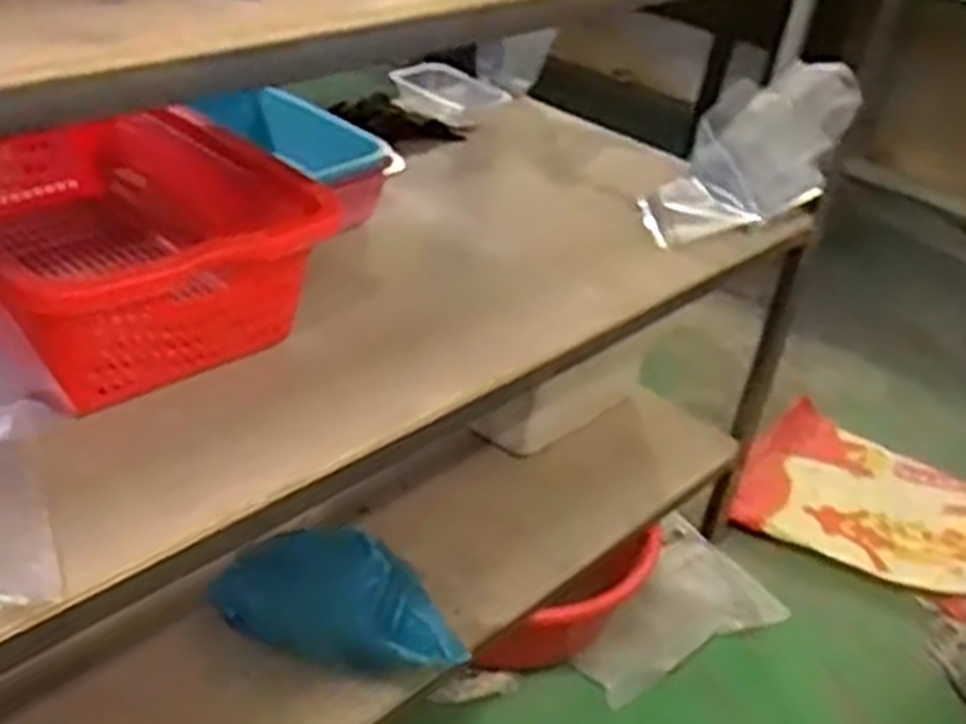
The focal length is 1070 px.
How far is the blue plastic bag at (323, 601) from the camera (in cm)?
113.5
